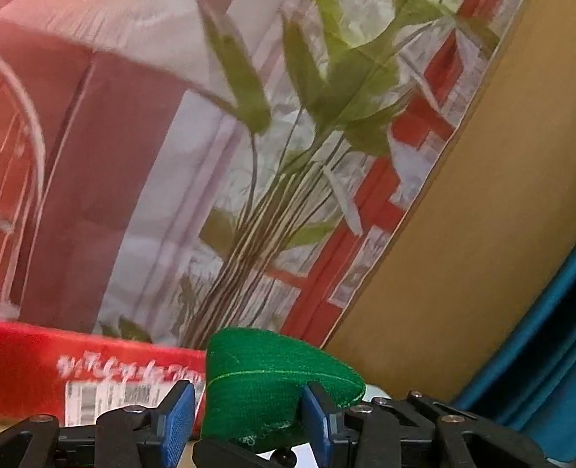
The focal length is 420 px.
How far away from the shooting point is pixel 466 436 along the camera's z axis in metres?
0.08

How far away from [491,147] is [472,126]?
0.04 m

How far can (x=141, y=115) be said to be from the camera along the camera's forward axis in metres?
0.43

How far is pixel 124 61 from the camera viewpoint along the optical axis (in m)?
0.39

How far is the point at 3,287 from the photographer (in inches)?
17.80

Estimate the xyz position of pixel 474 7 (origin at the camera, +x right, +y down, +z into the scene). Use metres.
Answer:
(0.280, -0.344, 0.517)

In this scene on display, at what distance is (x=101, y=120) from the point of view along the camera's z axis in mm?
414

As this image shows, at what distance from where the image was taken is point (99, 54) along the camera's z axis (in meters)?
0.38

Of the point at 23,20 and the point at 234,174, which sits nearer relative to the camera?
the point at 23,20

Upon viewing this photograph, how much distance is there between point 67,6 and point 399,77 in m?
0.41

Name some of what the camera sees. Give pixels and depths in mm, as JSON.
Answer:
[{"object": "yellowish board", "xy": [509, 220], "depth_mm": 638}, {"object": "open red cardboard box", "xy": [29, 362], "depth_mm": 278}]

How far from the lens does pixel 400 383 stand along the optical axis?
0.74m

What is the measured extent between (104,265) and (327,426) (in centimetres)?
47.3

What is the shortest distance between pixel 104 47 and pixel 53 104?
0.08 m

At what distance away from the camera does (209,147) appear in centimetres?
48.6

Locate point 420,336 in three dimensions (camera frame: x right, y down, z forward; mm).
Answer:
(241, 178, 715)

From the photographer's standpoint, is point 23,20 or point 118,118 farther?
point 118,118
